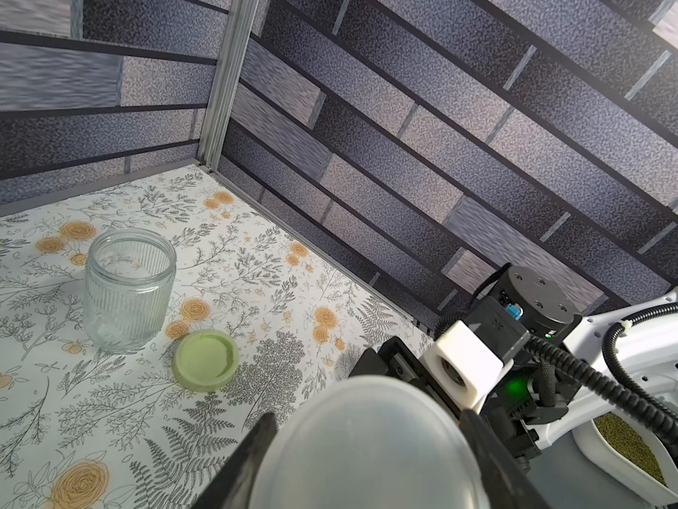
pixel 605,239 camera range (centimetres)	55.8
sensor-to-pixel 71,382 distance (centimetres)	36.6
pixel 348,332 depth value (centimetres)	59.7
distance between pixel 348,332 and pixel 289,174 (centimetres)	38.8
